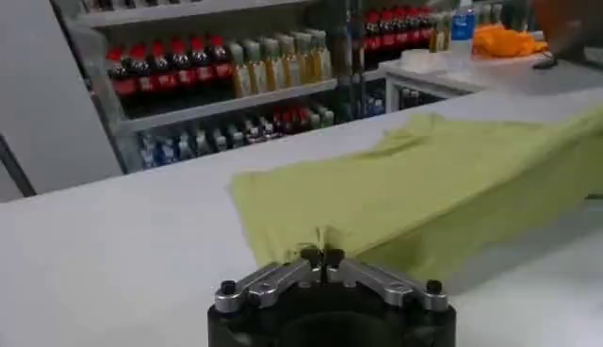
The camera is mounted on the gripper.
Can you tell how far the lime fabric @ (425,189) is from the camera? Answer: Maybe 39.9 centimeters.
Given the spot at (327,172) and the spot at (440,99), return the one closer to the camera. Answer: The spot at (327,172), I think.
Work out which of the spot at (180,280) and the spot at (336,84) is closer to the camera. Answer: The nearer one is the spot at (180,280).
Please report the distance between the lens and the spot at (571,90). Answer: Roughly 69.3 centimeters.
